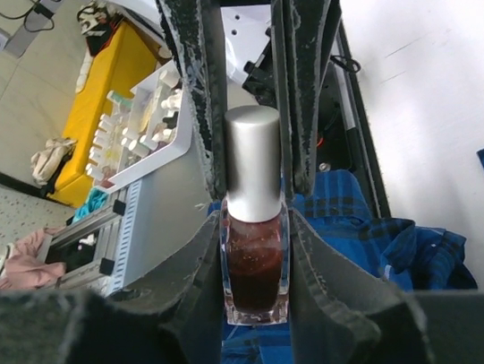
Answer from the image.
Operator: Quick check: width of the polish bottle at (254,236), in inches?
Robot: 0.8in.
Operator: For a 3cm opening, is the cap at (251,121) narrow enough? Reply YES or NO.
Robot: YES.
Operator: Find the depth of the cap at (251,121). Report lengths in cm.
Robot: 9.9cm.
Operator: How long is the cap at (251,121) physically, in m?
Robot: 0.033m.
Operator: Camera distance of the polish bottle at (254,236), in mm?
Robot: 111mm.
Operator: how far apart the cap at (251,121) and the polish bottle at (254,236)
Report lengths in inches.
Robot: 1.3in.
